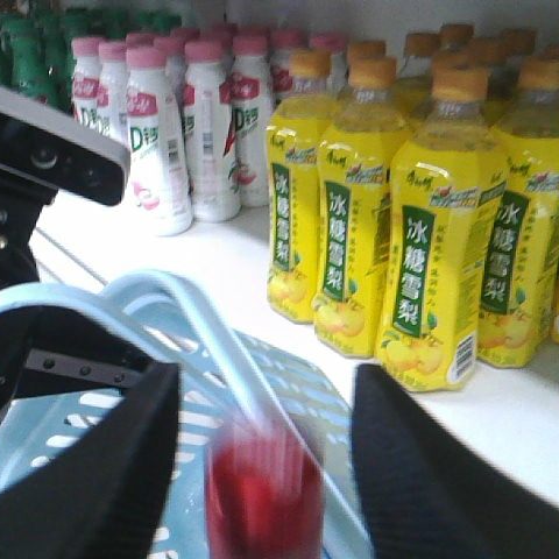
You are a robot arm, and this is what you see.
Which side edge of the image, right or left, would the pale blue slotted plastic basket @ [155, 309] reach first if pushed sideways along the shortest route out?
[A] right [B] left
[B]
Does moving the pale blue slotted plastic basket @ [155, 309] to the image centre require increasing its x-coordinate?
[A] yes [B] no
[A]
